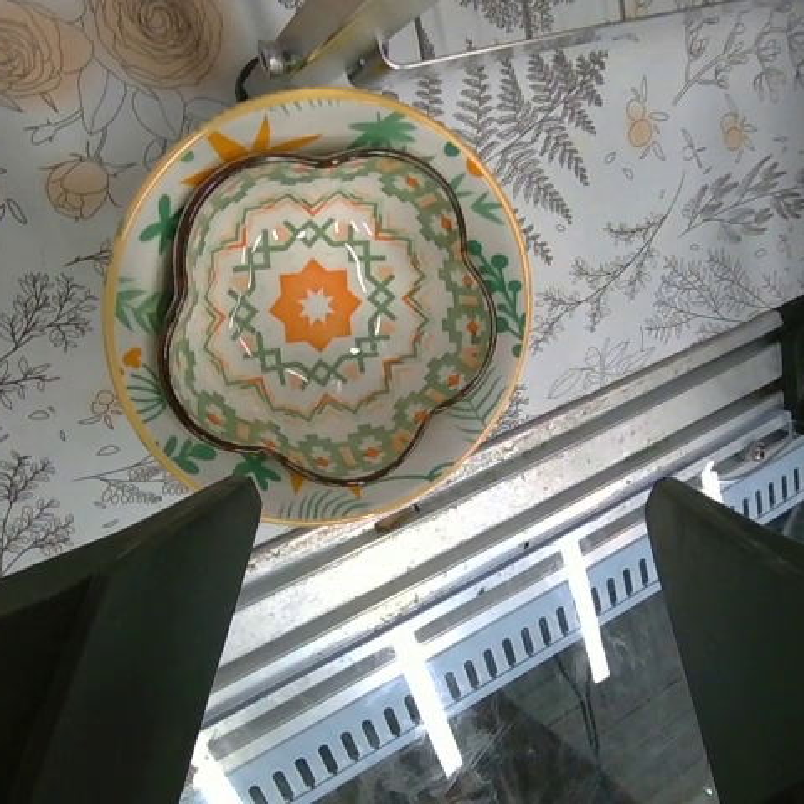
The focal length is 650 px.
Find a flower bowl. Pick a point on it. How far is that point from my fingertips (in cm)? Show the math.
Where the fingertips would meet: at (448, 493), depth ≈ 14.9 cm
Flower bowl: at (330, 319), depth ≈ 21.9 cm
Forward = object depth − fingertip depth = 21.9 − 14.9 = 7.0 cm
Right of the fingertips ≈ -4.2 cm
Down from the fingertips ≈ -5.0 cm
Straight-line distance = √(forward² + right² + down²) = √(7.0² + (-4.2)² + (-5.0)²) = 9.6 cm
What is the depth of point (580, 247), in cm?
29.2
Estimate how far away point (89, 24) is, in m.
0.195
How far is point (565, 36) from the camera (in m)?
0.264
